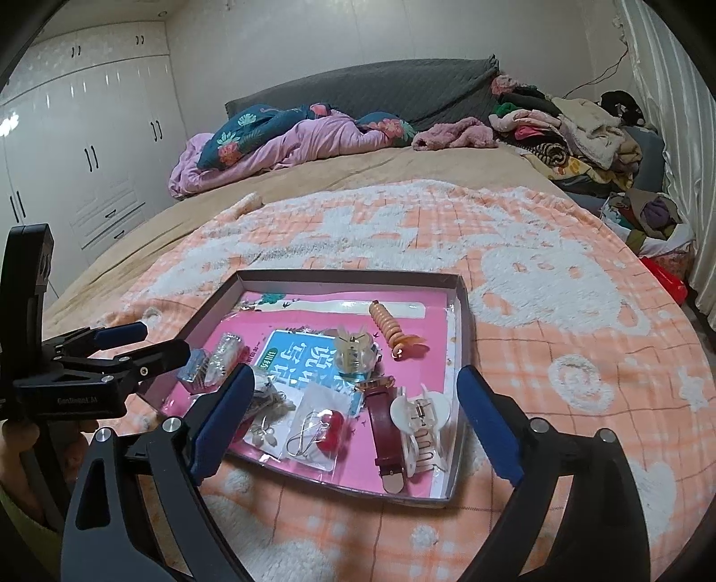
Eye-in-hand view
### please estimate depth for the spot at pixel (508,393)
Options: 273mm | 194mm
194mm

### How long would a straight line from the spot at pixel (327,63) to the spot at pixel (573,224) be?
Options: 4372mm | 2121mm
2121mm

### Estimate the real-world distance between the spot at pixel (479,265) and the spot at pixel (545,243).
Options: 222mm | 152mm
152mm

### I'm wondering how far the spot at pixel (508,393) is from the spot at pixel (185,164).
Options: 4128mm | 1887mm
1887mm

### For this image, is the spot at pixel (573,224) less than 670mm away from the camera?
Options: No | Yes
Yes

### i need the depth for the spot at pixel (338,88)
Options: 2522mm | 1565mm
1565mm

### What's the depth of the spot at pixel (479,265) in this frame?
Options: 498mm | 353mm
353mm

